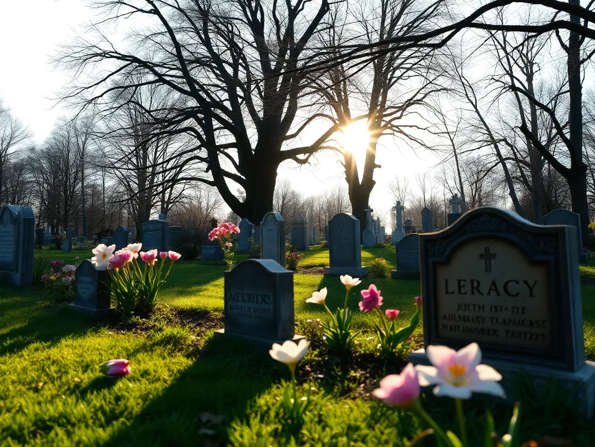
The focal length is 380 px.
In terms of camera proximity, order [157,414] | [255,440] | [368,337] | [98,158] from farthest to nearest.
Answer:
[98,158]
[368,337]
[157,414]
[255,440]

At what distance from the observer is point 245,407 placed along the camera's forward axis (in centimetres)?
248

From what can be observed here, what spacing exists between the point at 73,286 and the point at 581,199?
16.8 m

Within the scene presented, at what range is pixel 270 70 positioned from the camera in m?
8.37

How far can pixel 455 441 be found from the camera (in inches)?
56.8

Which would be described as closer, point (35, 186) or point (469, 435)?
point (469, 435)

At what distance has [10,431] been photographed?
91.7 inches

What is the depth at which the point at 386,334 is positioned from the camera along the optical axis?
349 cm

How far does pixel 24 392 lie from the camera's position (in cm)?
294

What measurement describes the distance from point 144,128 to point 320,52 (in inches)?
490

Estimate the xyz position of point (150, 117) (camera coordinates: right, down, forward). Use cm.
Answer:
(-687, -494, 1810)

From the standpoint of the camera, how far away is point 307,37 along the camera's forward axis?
53.6ft

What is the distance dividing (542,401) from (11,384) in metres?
3.90

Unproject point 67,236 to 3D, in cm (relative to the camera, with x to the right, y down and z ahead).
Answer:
(-1903, 106, 3213)

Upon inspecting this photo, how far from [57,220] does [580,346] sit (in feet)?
170

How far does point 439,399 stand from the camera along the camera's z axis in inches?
101

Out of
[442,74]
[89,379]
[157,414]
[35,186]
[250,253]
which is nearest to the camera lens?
[157,414]

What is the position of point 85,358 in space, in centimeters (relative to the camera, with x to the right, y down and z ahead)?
(-204, 130, 372)

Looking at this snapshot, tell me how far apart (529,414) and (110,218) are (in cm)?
5999

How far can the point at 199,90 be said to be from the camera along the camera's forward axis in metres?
17.0

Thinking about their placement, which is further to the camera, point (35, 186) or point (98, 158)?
point (35, 186)

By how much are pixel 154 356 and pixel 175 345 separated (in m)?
0.47

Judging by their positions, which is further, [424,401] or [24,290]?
[24,290]
